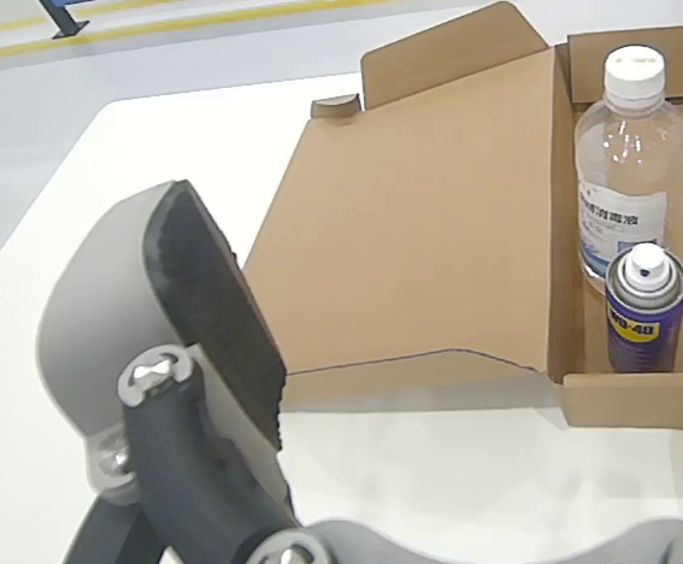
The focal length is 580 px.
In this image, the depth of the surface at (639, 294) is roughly 27 cm.
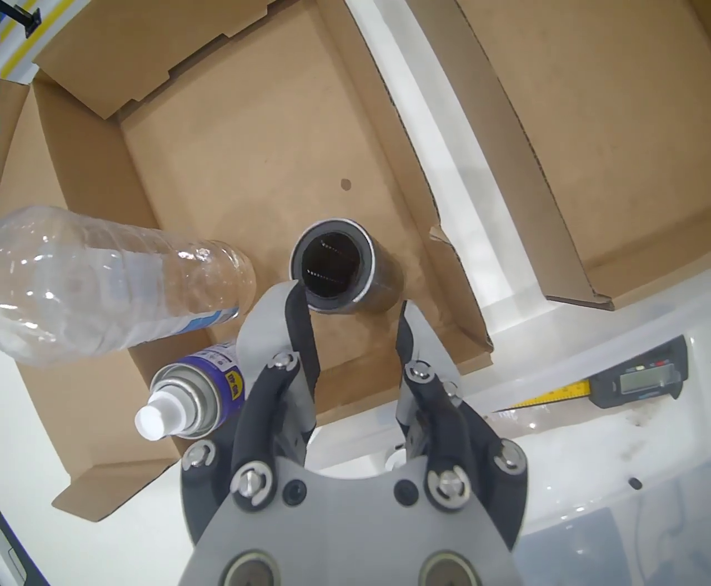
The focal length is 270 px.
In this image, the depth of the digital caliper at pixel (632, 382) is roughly 17 cm.
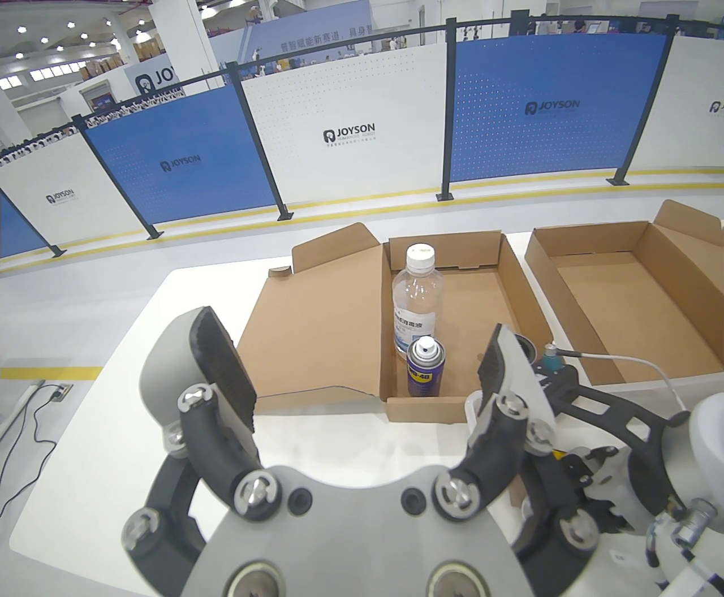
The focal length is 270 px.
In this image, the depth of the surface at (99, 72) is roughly 218 cm.
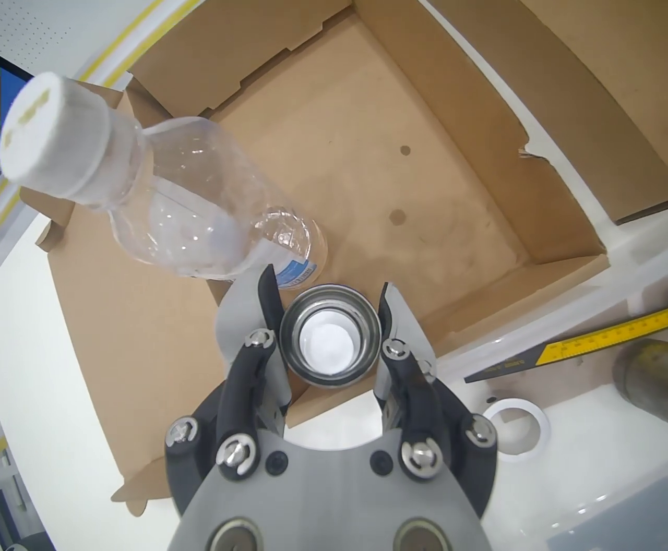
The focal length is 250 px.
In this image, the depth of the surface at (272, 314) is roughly 11 cm.
